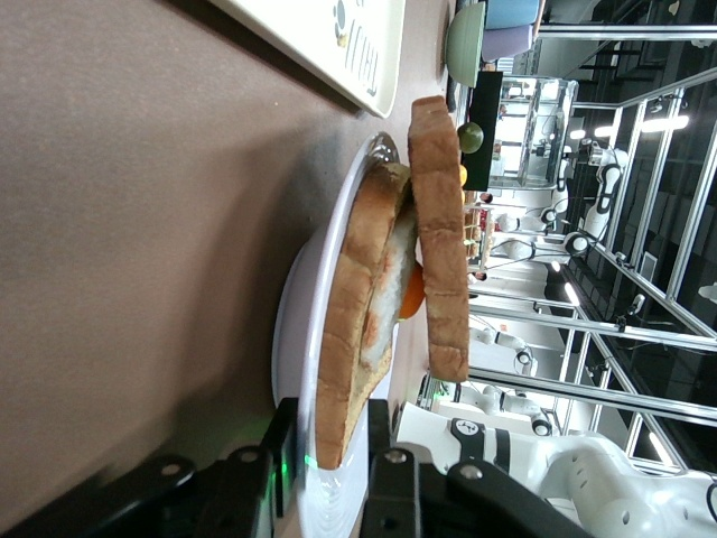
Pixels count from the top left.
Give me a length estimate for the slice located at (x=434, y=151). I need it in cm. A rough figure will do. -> 12
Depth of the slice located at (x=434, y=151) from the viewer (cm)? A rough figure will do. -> 16
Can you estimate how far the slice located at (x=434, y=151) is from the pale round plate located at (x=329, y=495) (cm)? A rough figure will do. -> 17
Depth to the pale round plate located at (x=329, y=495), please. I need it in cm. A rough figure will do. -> 21
